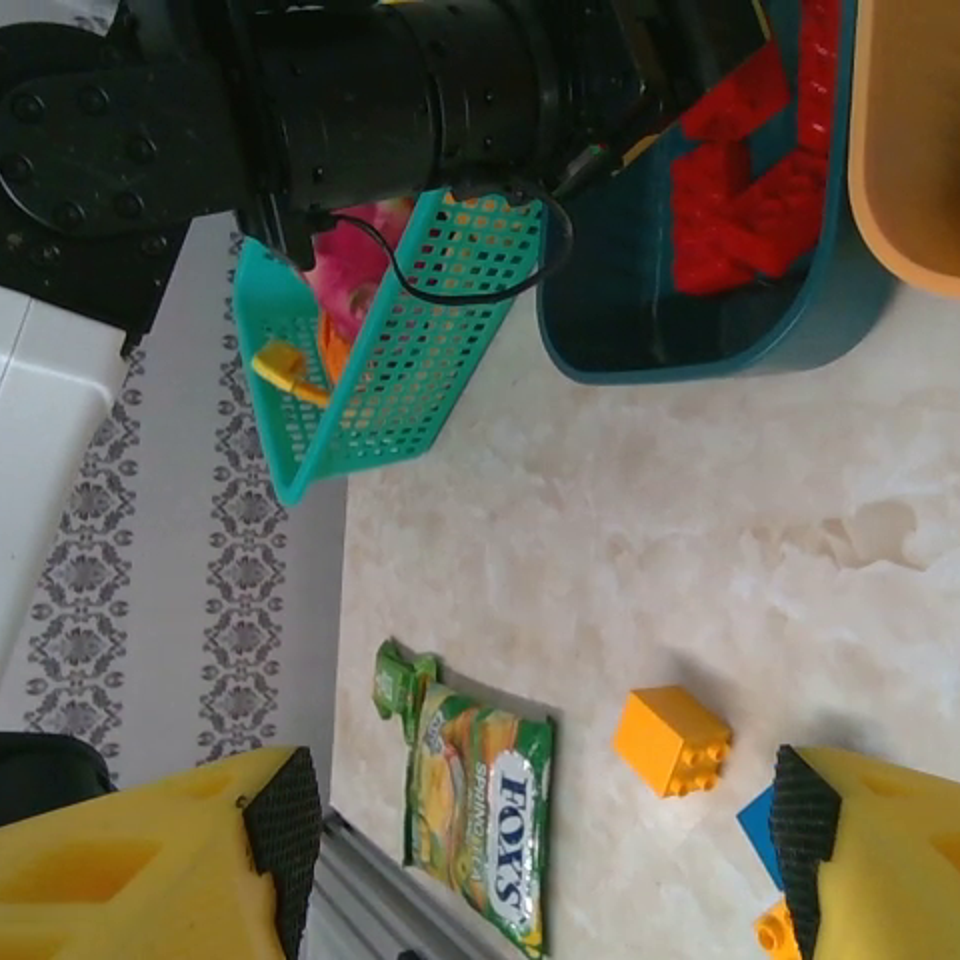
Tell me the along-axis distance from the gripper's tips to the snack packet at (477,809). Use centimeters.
27.4cm from the fingertips.
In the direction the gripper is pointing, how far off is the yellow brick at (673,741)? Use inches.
Roughly 7.5in.
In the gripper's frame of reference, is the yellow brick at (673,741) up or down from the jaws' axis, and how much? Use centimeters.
It's 17.5cm down in the gripper's frame.
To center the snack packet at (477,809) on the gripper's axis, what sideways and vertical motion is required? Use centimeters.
Move 3.9cm to the left and 30.8cm down.
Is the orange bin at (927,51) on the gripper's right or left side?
Confirmed: right.
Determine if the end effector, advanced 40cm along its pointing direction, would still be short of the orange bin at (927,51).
No
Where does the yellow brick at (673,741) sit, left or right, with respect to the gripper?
The yellow brick at (673,741)? right.
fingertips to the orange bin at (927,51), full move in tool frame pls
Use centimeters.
You'd move 12.8cm to the right, 9.1cm up and 22.6cm forward.
